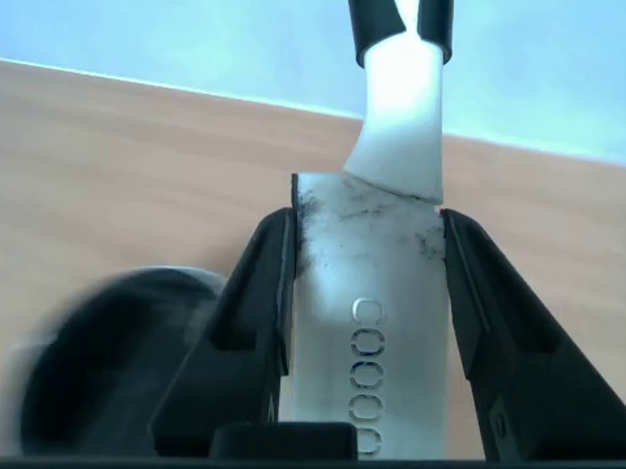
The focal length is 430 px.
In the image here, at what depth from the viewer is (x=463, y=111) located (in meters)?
0.587

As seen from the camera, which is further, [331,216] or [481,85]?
[481,85]

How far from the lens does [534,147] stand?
582mm

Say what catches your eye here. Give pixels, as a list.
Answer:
- spatula (371, 282)

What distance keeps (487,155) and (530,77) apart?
0.121m

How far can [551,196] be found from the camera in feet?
1.871

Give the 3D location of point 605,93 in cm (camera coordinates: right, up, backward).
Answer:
(35.1, 17.0, -48.9)

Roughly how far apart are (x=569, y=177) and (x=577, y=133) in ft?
0.199

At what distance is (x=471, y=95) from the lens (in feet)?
1.848

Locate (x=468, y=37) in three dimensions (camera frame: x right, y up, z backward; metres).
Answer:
(0.189, 0.239, -0.505)

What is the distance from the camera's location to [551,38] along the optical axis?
469 mm

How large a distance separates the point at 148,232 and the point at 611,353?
0.607 metres

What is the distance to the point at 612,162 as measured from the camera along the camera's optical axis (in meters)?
0.548

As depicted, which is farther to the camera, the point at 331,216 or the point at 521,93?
the point at 521,93

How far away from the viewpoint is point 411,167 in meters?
0.121

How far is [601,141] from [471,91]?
0.593 ft

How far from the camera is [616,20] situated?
1.412 ft
